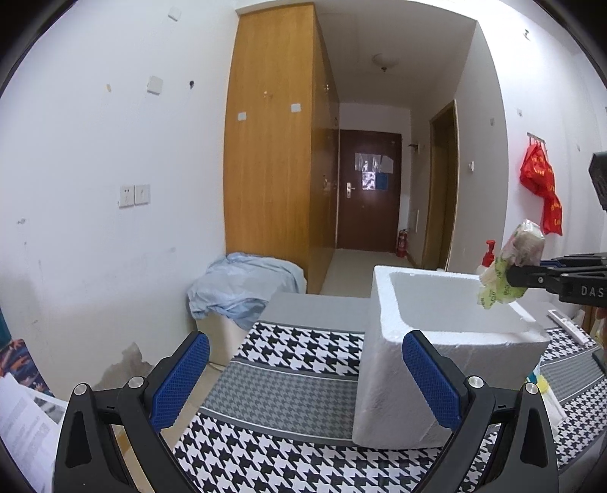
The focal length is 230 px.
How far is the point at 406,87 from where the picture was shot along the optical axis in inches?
89.49

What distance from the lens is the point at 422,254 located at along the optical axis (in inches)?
110.34

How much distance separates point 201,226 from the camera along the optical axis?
126.1cm

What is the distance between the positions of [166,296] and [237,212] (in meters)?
0.73

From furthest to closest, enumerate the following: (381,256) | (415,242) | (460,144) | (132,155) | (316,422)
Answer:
(381,256), (415,242), (460,144), (132,155), (316,422)

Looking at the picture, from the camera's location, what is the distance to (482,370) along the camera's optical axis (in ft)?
0.45

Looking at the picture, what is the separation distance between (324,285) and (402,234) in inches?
73.49

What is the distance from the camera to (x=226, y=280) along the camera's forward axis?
1.25 m

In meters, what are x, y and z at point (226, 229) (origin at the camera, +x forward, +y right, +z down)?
(1.540, -0.545, -0.235)

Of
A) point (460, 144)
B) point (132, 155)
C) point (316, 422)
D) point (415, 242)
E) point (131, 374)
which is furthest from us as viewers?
point (415, 242)

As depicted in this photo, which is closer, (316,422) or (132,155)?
(316,422)

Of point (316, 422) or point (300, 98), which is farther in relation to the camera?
point (300, 98)

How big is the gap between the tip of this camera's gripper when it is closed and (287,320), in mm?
356

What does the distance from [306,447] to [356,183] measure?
3.84 metres

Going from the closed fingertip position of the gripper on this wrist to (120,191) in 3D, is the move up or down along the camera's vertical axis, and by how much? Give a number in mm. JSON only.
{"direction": "up", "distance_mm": 316}

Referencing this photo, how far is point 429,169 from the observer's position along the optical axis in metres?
2.48

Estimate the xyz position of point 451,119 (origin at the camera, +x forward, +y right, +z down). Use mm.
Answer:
(1714, 1509, -1486)

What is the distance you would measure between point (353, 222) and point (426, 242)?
1453mm

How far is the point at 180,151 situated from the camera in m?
0.97

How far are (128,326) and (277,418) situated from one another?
34.64 inches

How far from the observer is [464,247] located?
1.64 metres

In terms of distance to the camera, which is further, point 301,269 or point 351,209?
point 351,209

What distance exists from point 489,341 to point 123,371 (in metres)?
1.15

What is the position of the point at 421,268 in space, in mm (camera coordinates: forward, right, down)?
(2762, 1505, 60)

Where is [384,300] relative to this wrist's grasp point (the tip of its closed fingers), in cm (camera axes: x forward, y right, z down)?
(7.8, 7.4, -0.1)

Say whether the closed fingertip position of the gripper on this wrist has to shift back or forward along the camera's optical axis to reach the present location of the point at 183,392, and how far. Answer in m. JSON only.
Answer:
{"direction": "back", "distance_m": 0.055}

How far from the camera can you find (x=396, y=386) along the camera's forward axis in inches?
6.16
